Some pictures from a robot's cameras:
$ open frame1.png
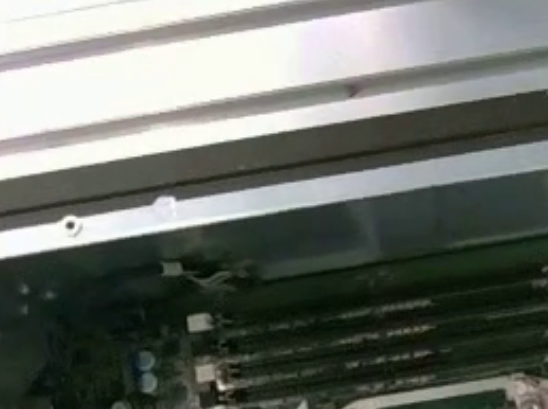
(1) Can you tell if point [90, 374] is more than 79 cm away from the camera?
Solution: no
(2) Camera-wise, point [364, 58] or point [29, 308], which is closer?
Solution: point [29, 308]
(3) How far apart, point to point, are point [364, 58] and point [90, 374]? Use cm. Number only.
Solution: 18.1
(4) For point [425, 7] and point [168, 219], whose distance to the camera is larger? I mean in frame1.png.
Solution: point [425, 7]
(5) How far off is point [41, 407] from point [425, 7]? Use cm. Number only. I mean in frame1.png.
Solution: 23.6
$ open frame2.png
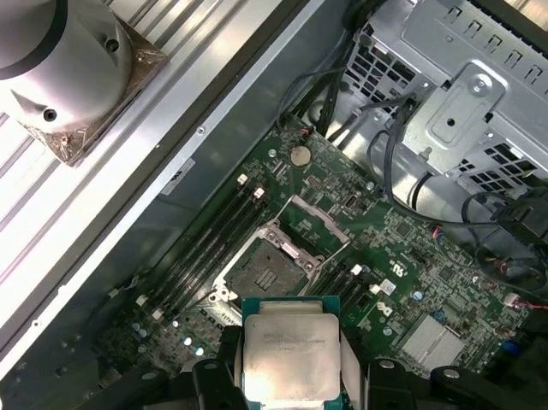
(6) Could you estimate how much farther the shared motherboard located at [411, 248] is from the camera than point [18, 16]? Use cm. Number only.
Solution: 8.2
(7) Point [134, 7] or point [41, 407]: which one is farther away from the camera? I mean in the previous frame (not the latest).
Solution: point [134, 7]
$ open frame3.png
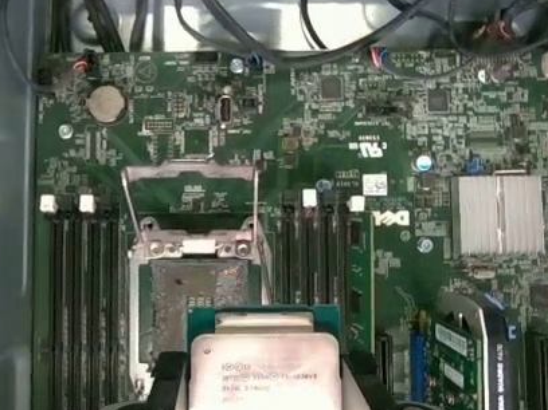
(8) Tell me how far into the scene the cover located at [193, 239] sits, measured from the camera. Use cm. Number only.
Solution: 28.0
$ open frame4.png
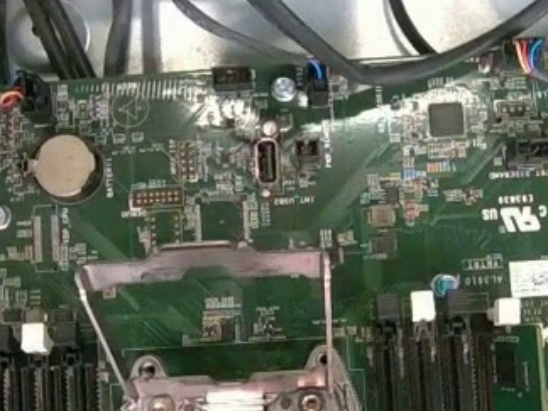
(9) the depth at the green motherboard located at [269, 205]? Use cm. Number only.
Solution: 21.7
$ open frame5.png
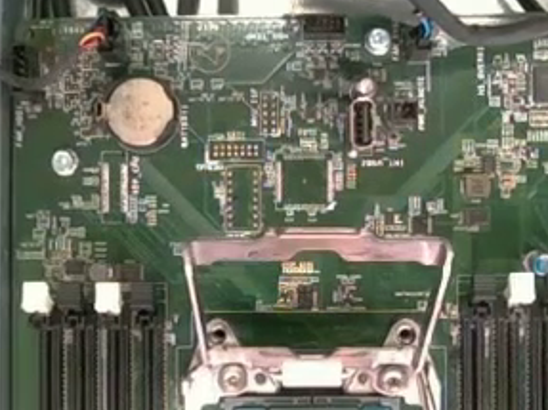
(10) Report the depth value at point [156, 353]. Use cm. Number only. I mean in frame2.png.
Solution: 32.5
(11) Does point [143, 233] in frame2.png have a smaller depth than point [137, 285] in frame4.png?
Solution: no
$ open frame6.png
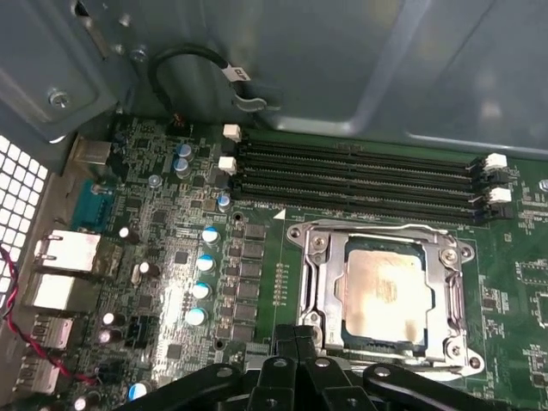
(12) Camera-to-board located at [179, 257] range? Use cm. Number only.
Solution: 17.9
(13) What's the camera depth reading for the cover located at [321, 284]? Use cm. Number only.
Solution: 17.2
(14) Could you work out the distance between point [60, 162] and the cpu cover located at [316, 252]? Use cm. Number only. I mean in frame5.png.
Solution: 8.2
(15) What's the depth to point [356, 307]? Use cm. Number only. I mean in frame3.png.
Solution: 27.3
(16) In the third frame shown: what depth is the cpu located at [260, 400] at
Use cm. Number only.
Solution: 15.4
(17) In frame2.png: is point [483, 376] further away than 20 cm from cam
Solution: yes
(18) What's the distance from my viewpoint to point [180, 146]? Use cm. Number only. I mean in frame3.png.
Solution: 28.8
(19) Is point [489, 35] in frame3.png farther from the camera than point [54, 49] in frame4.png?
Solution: yes
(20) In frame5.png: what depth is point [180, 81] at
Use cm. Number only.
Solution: 23.1
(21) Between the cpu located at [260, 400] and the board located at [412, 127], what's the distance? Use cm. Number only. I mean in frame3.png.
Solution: 18.8
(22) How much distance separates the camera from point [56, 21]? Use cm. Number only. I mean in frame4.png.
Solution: 24.2
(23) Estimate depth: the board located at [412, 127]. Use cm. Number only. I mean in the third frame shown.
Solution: 29.4
